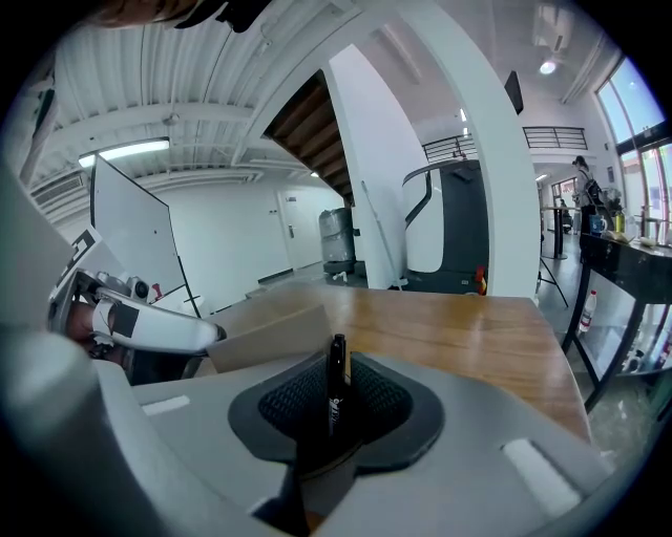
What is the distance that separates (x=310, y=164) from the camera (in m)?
2.320

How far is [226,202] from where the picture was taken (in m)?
2.622

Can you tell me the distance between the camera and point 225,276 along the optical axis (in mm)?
2695

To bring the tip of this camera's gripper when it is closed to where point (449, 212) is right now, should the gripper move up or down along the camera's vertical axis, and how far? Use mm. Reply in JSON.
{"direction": "up", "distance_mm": 449}

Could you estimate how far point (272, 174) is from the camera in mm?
3193

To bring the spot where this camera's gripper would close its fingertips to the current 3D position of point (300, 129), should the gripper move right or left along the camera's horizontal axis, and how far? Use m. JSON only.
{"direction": "left", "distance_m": 0.488}

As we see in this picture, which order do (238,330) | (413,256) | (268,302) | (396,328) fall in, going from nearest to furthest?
(396,328) < (238,330) < (268,302) < (413,256)

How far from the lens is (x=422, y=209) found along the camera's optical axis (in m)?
1.043

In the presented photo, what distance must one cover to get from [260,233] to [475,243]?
3477 mm

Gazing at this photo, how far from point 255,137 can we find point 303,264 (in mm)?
2807

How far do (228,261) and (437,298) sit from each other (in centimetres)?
334.2

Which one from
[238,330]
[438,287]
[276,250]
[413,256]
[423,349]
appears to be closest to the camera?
[423,349]

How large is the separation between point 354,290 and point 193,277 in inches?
123.70

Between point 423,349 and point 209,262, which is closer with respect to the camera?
point 423,349

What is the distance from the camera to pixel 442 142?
3.979 m

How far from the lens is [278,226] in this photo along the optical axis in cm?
341.8

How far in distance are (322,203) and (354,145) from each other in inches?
133.17

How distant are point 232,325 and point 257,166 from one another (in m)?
3.004

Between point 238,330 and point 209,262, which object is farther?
point 209,262

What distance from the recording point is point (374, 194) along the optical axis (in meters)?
1.145

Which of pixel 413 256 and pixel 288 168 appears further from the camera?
pixel 288 168

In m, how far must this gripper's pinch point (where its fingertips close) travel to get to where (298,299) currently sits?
0.512

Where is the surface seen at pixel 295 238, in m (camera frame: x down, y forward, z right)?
(-0.787, 3.702, -0.977)

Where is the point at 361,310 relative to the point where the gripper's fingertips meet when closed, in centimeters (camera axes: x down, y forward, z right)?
(5.5, 31.3, 7.6)

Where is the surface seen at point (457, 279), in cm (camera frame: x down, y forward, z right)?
(5.7, 95.7, 84.8)

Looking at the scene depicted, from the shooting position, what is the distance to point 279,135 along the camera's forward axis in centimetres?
185.1

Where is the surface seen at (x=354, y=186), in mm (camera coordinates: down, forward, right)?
(-637, 1098, 135)
